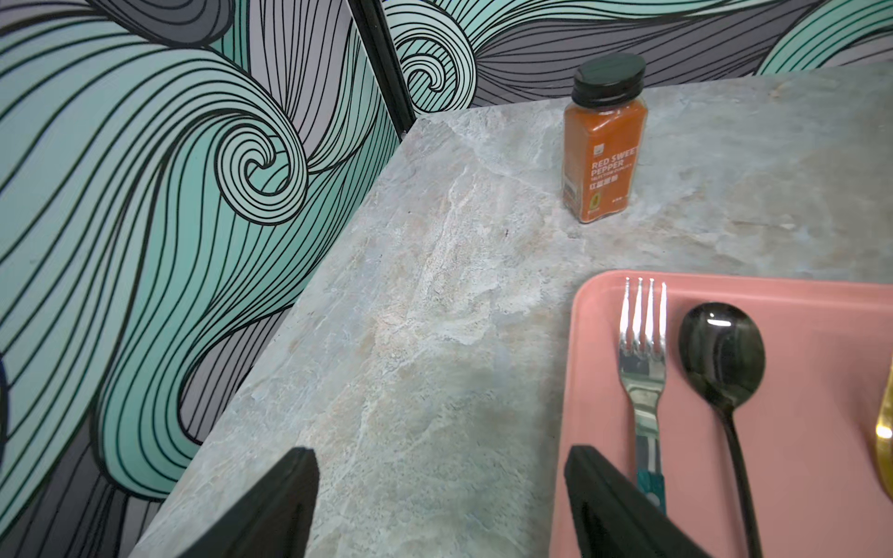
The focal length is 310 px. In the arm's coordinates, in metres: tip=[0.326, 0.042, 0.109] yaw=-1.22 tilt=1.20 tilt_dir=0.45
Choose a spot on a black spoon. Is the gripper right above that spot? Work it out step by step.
Black spoon: pixel (723, 358)
Spot straight below the gripper: (491, 508)
Error right in the picture ≈ 0.133 m
Error up in the picture ≈ 0.056 m
Picture right, in the arm's axes = (cos(yaw), sin(yaw)) = (cos(-1.22), sin(-1.22)) = (0.344, -0.939)
Picture up, in the arm's axes = (-sin(yaw), cos(yaw)) = (0.939, 0.344)
Move = error right × picture right + error up × picture up = 0.133 × (0.344, -0.939) + 0.056 × (0.939, 0.344) = (0.098, -0.106) m
Goal = tip + move = (0.326, 0.042) + (0.098, -0.106) = (0.424, -0.064) m
Distance to move = √(0.098² + (-0.106)²) = 0.144 m
Lined up (within 0.02 m)? 0.144 ≥ 0.02, so no
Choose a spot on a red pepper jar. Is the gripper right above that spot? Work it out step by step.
Red pepper jar: pixel (604, 140)
Spot straight below the gripper: (491, 508)
Error right in the picture ≈ 0.109 m
Error up in the picture ≈ 0.184 m
Picture right, in the arm's axes = (cos(yaw), sin(yaw)) = (cos(-1.22), sin(-1.22)) = (0.344, -0.939)
Picture up, in the arm's axes = (-sin(yaw), cos(yaw)) = (0.939, 0.344)
Move = error right × picture right + error up × picture up = 0.109 × (0.344, -0.939) + 0.184 × (0.939, 0.344) = (0.210, -0.039) m
Goal = tip + move = (0.326, 0.042) + (0.210, -0.039) = (0.536, 0.003) m
Distance to move = √(0.210² + (-0.039)²) = 0.214 m
Lined up (within 0.02 m)? 0.214 ≥ 0.02, so no
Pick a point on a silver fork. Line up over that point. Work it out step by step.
Silver fork: pixel (646, 348)
Spot straight below the gripper: (491, 508)
Error right in the picture ≈ 0.104 m
Error up in the picture ≈ 0.073 m
Picture right, in the arm's axes = (cos(yaw), sin(yaw)) = (cos(-1.22), sin(-1.22)) = (0.344, -0.939)
Picture up, in the arm's axes = (-sin(yaw), cos(yaw)) = (0.939, 0.344)
Move = error right × picture right + error up × picture up = 0.104 × (0.344, -0.939) + 0.073 × (0.939, 0.344) = (0.104, -0.073) m
Goal = tip + move = (0.326, 0.042) + (0.104, -0.073) = (0.430, -0.031) m
Distance to move = √(0.104² + (-0.073)²) = 0.127 m
Lined up before moving (within 0.02 m)? 0.127 ≥ 0.02, so no
